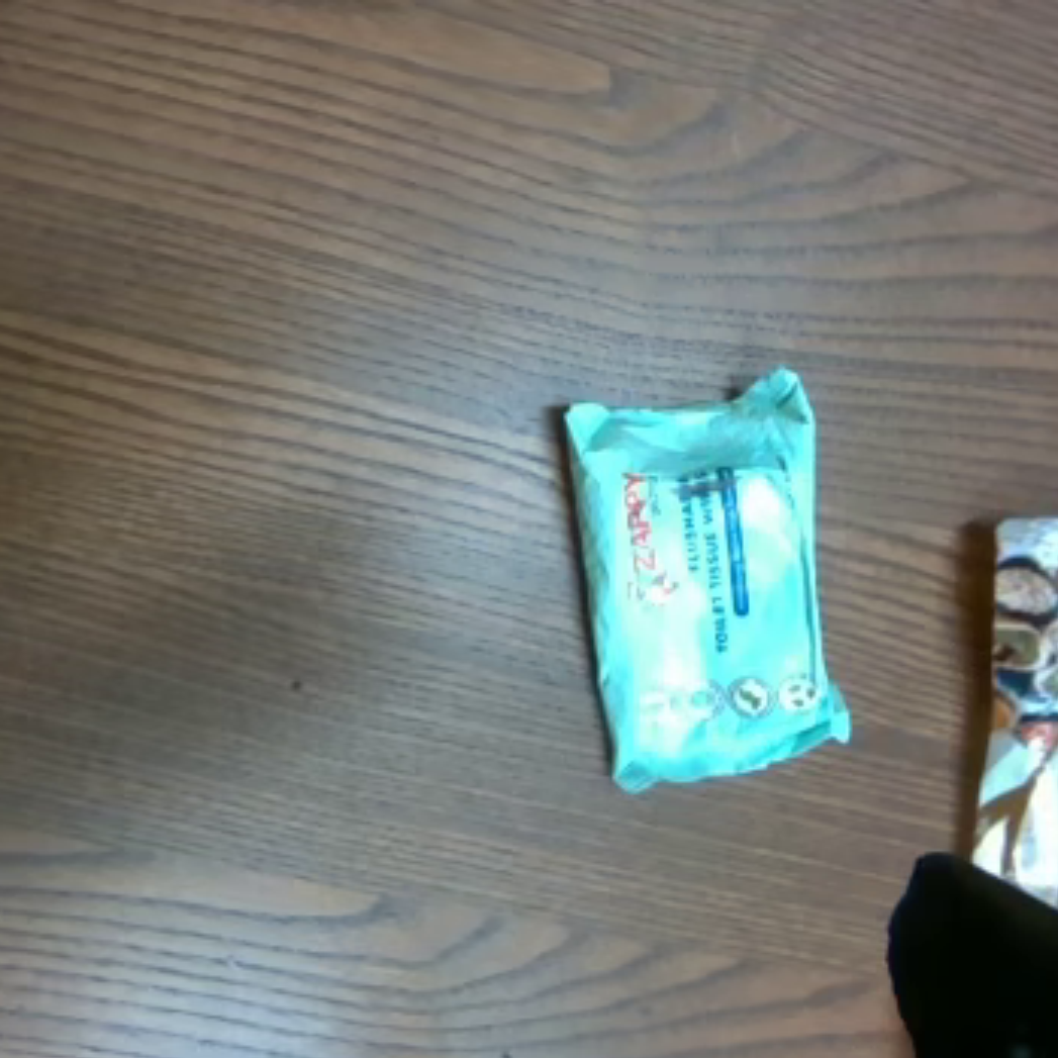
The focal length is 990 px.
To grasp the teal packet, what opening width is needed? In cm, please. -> Close to 7.1 centimetres.
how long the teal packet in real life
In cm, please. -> Around 12.1 centimetres, longest side.
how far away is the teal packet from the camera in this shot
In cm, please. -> The teal packet sits about 31.0 centimetres away.
